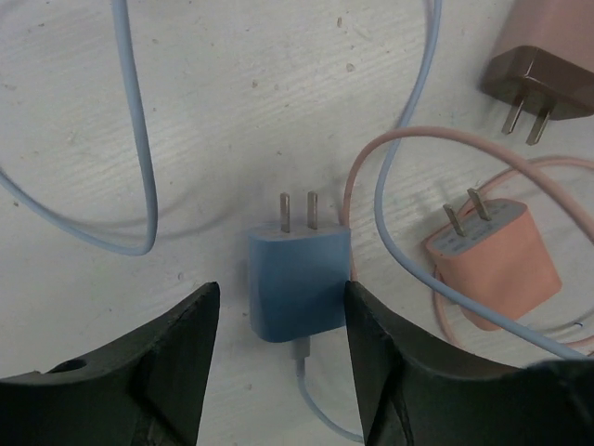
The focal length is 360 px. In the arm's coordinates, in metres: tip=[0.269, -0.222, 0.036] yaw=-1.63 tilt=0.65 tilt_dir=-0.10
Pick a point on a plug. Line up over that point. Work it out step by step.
Plug: at (300, 264)
Going straight down, the gripper lands at: (282, 285)
Gap right in the picture ≈ 0.007 m
Gap up in the picture ≈ 0.011 m
Picture right, in the arm's axes = (cos(yaw), sin(yaw)) = (cos(-1.63), sin(-1.63)) = (-0.059, -0.998)
Picture up, in the arm's axes = (-sin(yaw), cos(yaw)) = (0.998, -0.059)
Move = gap right * picture right + gap up * picture up = 0.007 * (-0.059, -0.998) + 0.011 * (0.998, -0.059) = (0.011, -0.008) m
Target = tip + move = (0.269, -0.222) + (0.011, -0.008) = (0.280, -0.230) m
Distance to move = sqrt(0.011^2 + (-0.008)^2) = 0.014 m
Lined up before the move (within 0.02 m)? 0.014 < 0.02, so yes
